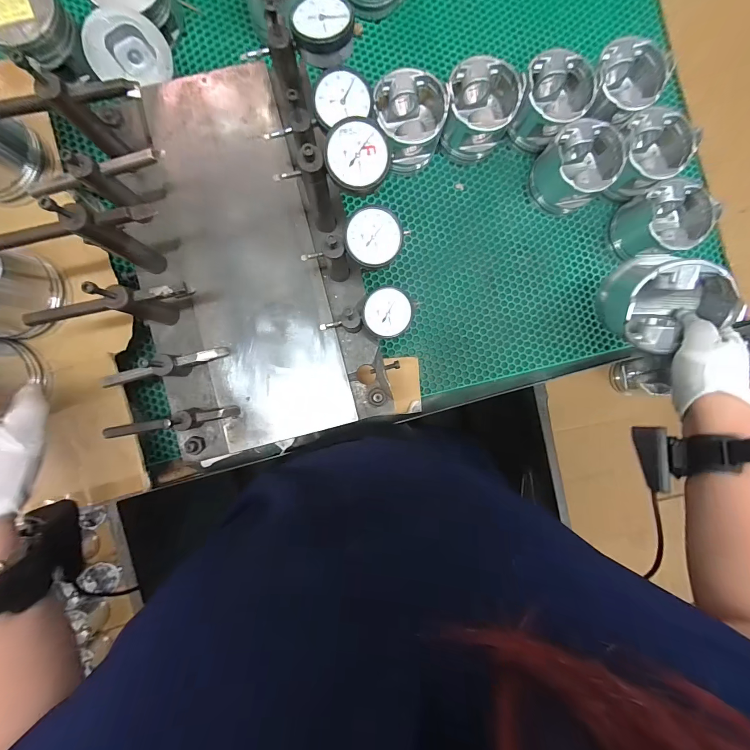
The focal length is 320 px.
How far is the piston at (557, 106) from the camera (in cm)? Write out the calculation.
Edge pixels: (567, 49), (536, 153)
Physical span: about 16.0 cm
Span in the image = sqrt((567 - 536)^2 + (153 - 49)^2) = 109 px
Depth = focal length * physical span / span in the image = 320 * 16.0 / 109 = 47.0 cm
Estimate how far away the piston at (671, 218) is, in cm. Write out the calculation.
Edge pixels: (609, 224), (720, 209)
Physical span: about 16.9 cm
Span in the image = sqrt((720 - 609)^2 + (224 - 209)^2) = 112 px
Depth = focal length * physical span / span in the image = 320 * 16.9 / 112 = 48.3 cm
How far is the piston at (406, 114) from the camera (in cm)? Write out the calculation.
Edge pixels: (409, 68), (409, 174)
Physical span: about 15.5 cm
Span in the image = 174 - 68 = 106 px
Depth = focal length * physical span / span in the image = 320 * 15.5 / 106 = 46.8 cm
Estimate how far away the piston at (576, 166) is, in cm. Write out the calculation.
Edge pixels: (614, 126), (542, 209)
Physical span: about 16.4 cm
Span in the image = sqrt((614 - 542)^2 + (209 - 126)^2) = 110 px
Depth = focal length * physical span / span in the image = 320 * 16.4 / 110 = 47.7 cm
